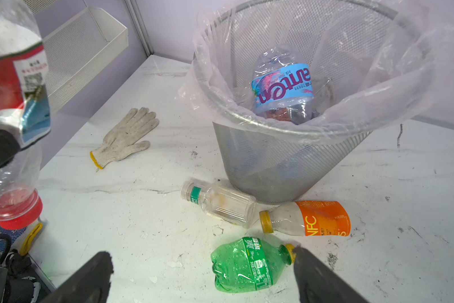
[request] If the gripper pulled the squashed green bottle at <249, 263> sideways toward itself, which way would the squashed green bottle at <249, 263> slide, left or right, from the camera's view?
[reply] Left.
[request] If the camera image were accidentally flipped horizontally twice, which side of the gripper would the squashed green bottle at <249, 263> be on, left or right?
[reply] Right.
